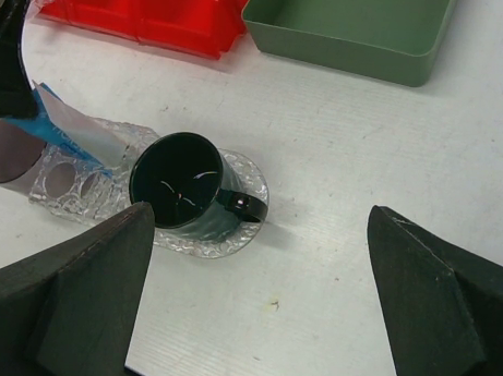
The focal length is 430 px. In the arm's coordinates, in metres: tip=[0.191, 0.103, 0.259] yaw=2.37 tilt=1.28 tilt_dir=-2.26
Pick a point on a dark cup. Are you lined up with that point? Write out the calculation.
Dark cup: at (180, 174)
Where the gripper would land if lowered straight down: (342, 291)
Error right in the picture ≈ -0.149 m
Error up in the picture ≈ 0.113 m
Picture right, in the arm's axes = (cos(yaw), sin(yaw)) = (cos(2.37), sin(2.37)) = (-0.717, 0.697)
Picture up, in the arm's axes = (-sin(yaw), cos(yaw)) = (-0.697, -0.717)
Move = error right * picture right + error up * picture up = -0.149 * (-0.717, 0.697) + 0.113 * (-0.697, -0.717) = (0.028, -0.185) m
New position = tip + move = (0.191, 0.103) + (0.028, -0.185) = (0.219, -0.082) m
Length of the move = sqrt(0.028^2 + (-0.185)^2) = 0.187 m
Lined up (within 0.02 m)? 0.187 >= 0.02, so no
